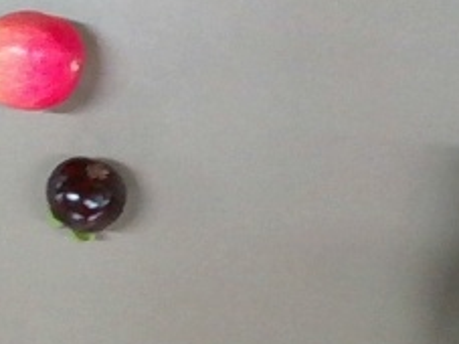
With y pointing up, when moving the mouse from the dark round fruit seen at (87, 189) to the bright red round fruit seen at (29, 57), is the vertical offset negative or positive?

Positive.

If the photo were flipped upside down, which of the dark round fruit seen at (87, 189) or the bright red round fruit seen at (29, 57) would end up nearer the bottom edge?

The bright red round fruit.

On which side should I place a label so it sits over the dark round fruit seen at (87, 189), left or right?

Left.

